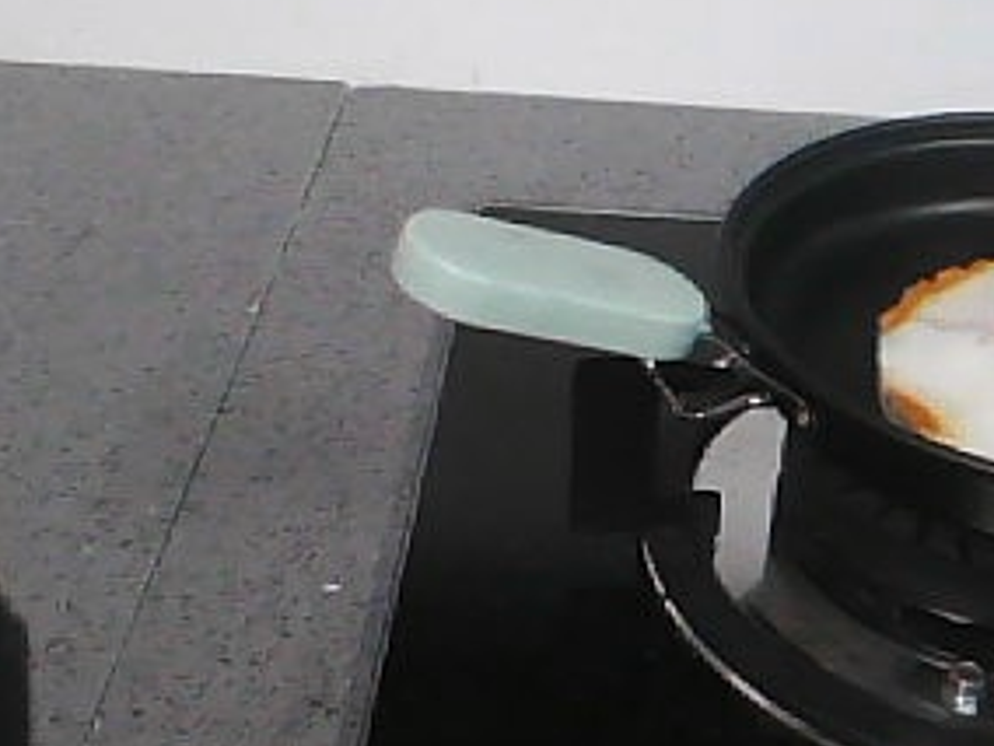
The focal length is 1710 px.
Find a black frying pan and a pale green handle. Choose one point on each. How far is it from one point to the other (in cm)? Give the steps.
Black frying pan: pixel (894, 201), depth ≈ 45.5 cm
Pale green handle: pixel (488, 271), depth ≈ 32.0 cm
Gap across the image ≈ 10.0 cm
Depth gap = 45.5 - 32.0 = 13.5 cm
Distance = √(gap across the image² + depth gap²) = √(10.0² + 13.5²) = 16.8 cm
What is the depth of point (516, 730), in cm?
37.9
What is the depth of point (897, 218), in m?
0.46
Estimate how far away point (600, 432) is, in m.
0.40
